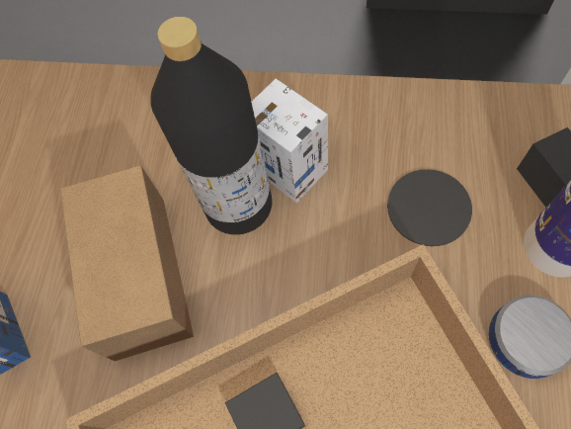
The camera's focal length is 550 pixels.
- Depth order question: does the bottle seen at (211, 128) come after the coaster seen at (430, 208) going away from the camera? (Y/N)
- N.
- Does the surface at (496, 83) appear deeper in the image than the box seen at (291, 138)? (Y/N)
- Y.
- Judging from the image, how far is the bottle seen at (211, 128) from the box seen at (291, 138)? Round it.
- Approximately 13 centimeters.
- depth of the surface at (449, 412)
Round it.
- Approximately 58 centimeters.
